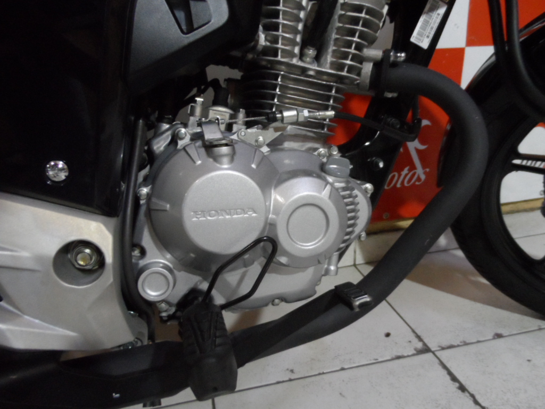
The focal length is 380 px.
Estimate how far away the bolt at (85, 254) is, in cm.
38.0
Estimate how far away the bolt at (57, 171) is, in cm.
36.0
